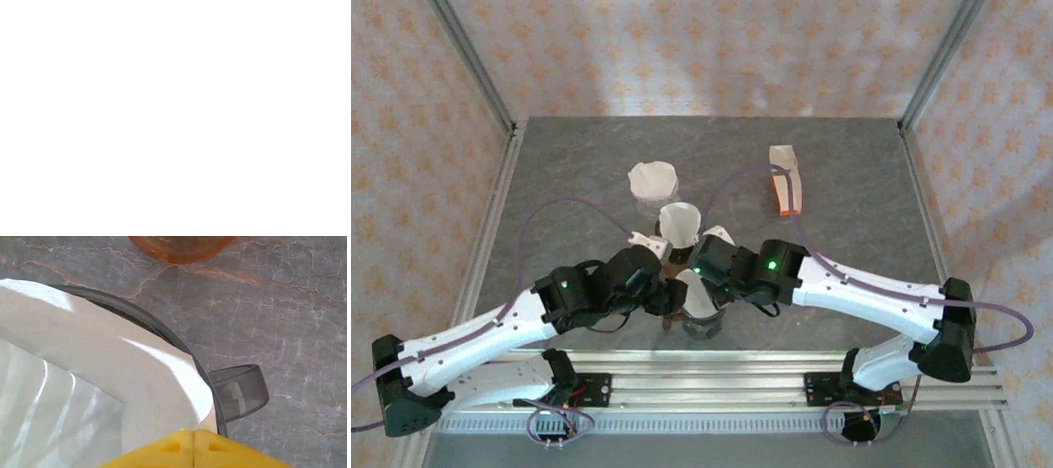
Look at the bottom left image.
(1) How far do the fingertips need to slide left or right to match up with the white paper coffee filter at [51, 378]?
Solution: 67 mm left, roughly.
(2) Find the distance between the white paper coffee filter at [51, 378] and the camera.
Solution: Estimated at 149 mm.
